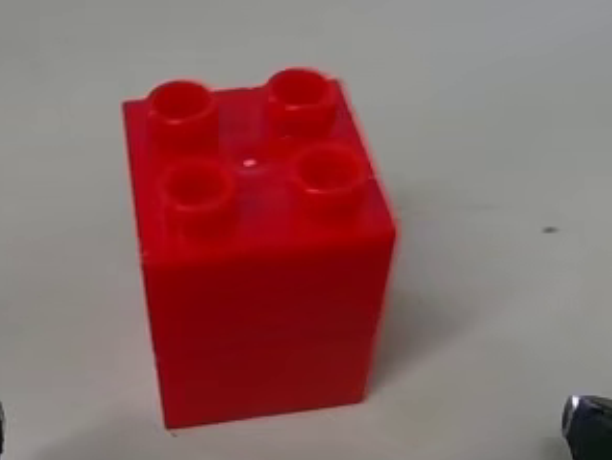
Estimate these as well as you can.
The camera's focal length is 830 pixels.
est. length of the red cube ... 4.6 cm
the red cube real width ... 3.0 cm
